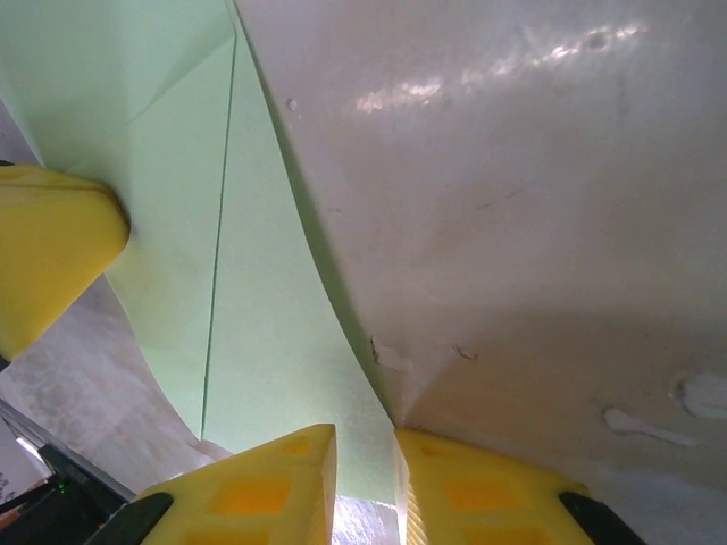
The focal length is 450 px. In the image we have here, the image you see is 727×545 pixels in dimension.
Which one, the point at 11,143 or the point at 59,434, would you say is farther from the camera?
the point at 59,434

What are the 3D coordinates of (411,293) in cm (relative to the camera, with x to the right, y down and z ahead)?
(0.8, 0.3, 7.1)

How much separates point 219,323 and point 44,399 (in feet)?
1.015

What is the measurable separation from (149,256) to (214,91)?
0.059 m

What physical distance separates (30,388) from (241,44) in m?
0.397

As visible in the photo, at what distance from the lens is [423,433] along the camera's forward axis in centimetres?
8.5

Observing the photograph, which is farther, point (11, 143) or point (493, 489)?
point (11, 143)

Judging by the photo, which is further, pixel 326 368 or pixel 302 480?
pixel 326 368

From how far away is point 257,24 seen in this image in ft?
0.212

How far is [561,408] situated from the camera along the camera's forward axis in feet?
0.211

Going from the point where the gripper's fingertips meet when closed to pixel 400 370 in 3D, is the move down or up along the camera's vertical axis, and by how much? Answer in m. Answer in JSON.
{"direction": "up", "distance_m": 0.018}

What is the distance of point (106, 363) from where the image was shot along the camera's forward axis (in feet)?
0.627

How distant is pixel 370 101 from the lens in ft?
0.196

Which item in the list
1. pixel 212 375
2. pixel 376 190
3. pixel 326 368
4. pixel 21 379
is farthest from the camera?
pixel 21 379

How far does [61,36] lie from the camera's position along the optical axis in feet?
0.314

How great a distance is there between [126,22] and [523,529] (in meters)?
0.105

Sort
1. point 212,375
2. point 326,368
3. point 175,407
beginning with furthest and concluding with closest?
point 175,407 → point 212,375 → point 326,368

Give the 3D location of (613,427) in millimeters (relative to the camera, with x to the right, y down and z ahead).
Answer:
(34, 21, 61)

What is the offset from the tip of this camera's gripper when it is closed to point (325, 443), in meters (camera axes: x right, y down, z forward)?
(-0.008, -0.005, -0.013)

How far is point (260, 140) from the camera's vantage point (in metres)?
0.075

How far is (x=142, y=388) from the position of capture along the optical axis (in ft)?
0.578

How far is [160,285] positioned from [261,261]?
49mm

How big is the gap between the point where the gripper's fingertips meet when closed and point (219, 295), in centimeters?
4.8

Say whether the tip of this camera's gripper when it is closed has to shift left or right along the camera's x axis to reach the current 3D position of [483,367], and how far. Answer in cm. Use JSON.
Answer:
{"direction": "right", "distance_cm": 1.8}

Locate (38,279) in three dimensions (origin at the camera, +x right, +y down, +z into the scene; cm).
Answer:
(-7.2, 0.1, 9.8)

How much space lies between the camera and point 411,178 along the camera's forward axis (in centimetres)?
6.1
